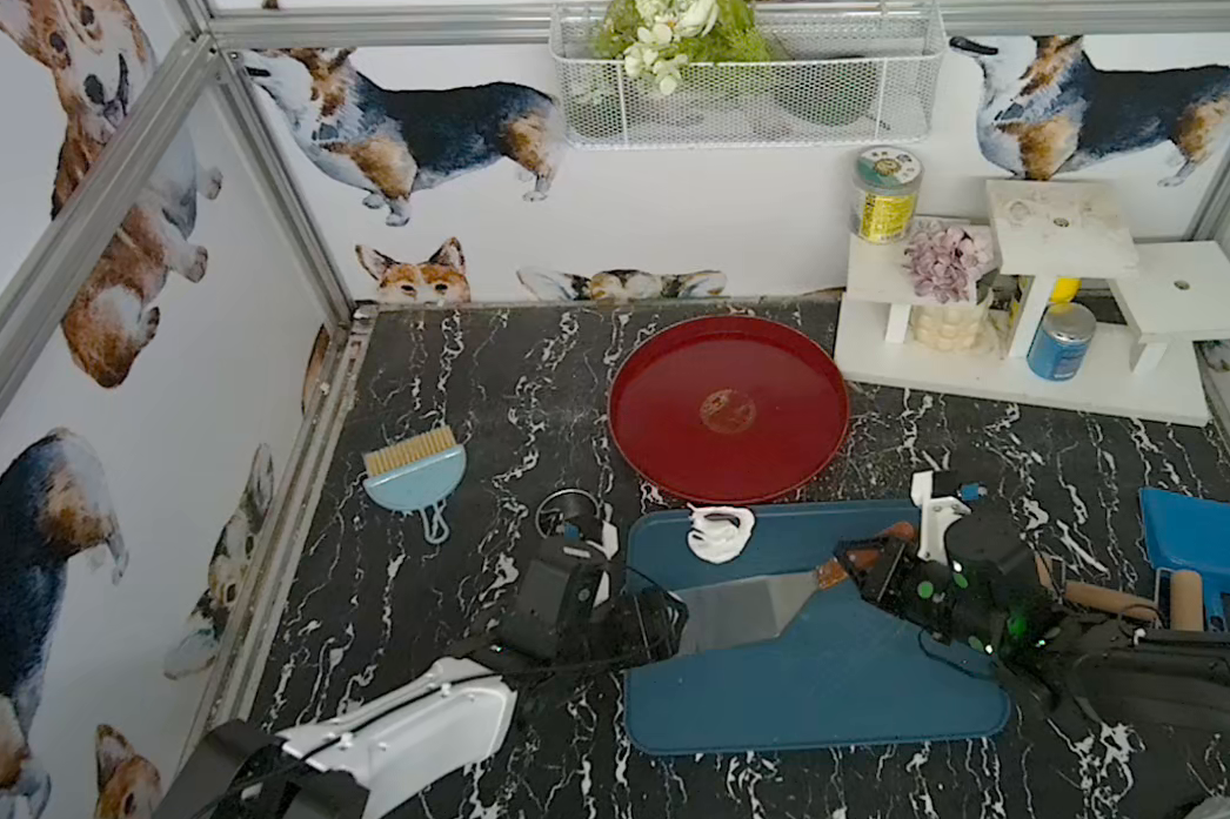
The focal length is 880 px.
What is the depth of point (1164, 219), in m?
1.162
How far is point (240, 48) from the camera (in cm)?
95.9
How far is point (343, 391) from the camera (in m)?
1.166
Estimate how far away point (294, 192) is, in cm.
109.9
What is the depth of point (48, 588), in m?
0.717
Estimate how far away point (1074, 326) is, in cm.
109.6
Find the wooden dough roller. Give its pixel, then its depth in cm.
(1187, 585), 93.6 cm
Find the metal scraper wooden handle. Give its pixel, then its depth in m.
(717, 617), 0.888 m
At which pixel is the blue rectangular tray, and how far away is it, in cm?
(842, 673), 89.5 cm
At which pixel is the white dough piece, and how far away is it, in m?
(717, 534), 0.988 m
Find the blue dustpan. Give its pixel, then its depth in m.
(1181, 532), 1.003 m
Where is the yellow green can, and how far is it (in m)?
(886, 181), 1.027 m
